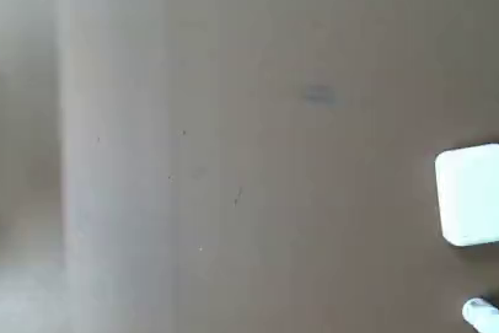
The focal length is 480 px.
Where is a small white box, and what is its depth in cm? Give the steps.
Position in the image: (475, 182)
Edges: (471, 147), (483, 242)
Apparent size = sqrt((483 - 471)^2 + (242 - 147)^2) = 96 px
Physical size: about 10.5 cm
Depth = focal length * physical size / apparent size = 480 * 10.5 / 96 = 52.5 cm
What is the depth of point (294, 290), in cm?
57.9
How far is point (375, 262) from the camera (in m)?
0.57
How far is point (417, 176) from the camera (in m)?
0.55
